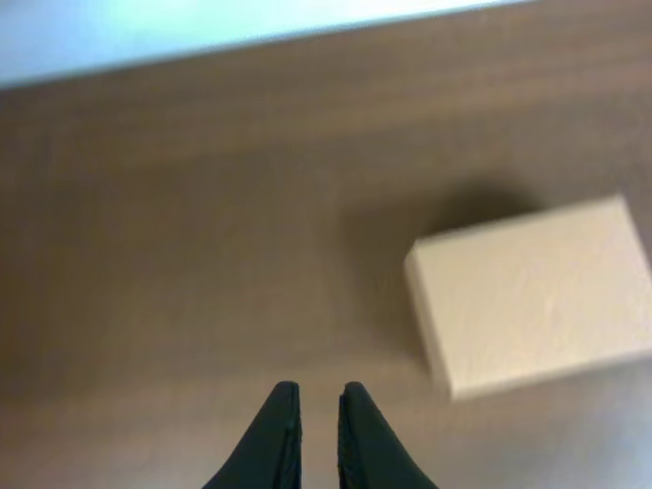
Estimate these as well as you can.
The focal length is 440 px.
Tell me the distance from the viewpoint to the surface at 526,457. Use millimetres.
453 mm.
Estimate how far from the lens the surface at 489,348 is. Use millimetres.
378 mm.
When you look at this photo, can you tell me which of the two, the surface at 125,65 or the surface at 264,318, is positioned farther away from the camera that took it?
The surface at 125,65.
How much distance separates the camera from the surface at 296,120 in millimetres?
555 mm.
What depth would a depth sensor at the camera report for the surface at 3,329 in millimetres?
528 mm.
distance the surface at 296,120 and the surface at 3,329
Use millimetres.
437 mm.
